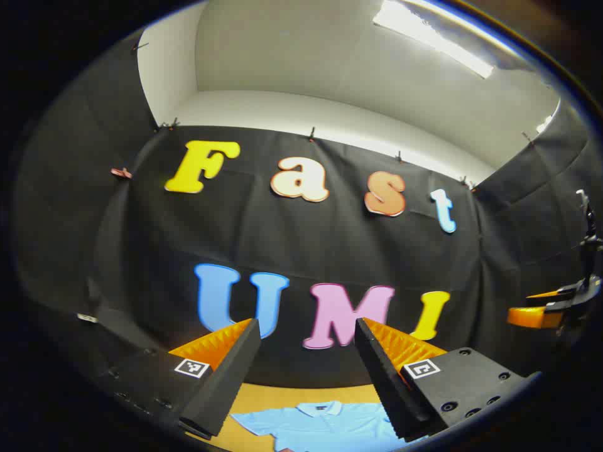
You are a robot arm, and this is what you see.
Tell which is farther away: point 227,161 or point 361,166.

Point 361,166.

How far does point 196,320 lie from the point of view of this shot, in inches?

About 22.8 inches.

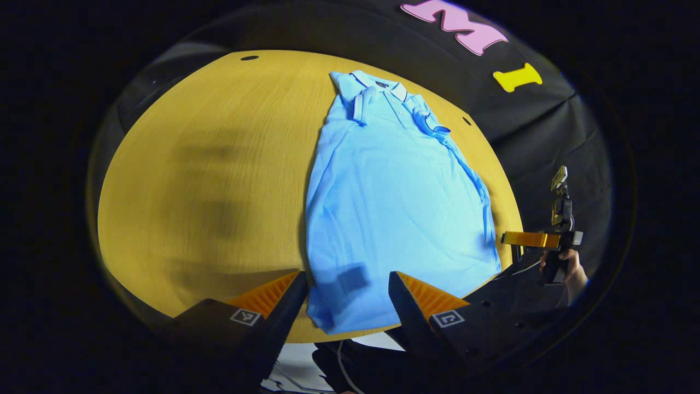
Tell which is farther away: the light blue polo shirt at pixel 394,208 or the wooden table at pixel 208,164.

The light blue polo shirt.

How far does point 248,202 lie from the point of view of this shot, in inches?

About 5.7 inches.

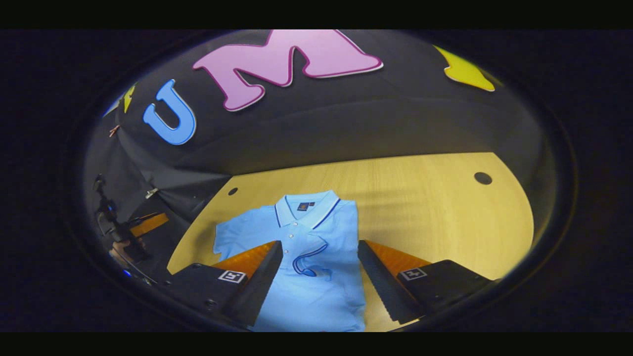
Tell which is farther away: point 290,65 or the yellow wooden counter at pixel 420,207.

The yellow wooden counter at pixel 420,207.

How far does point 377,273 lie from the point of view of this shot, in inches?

About 3.5 inches.

